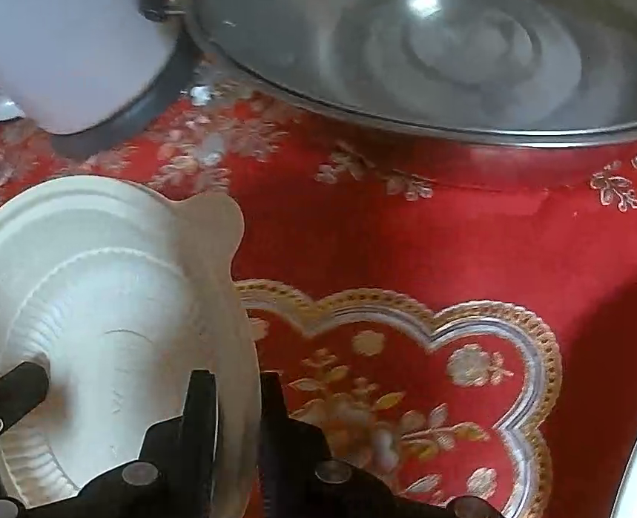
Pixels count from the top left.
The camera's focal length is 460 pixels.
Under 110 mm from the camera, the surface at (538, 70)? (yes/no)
No.
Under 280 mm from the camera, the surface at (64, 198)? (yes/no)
Yes.
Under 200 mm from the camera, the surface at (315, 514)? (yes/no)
Yes.
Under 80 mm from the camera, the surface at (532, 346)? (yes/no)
No.
